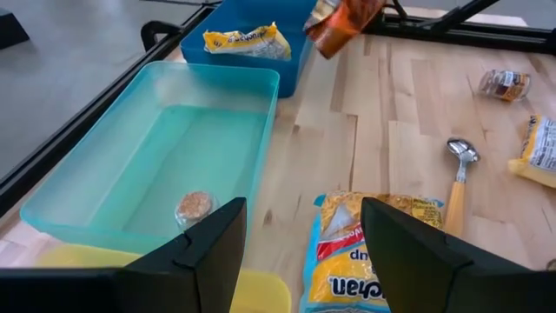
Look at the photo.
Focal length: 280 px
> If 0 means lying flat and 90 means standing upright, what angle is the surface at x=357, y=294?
47 deg.
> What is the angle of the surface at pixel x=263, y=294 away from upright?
7 deg.
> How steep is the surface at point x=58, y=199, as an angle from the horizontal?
87 deg.
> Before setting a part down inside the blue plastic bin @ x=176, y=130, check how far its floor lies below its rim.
0.065 meters.
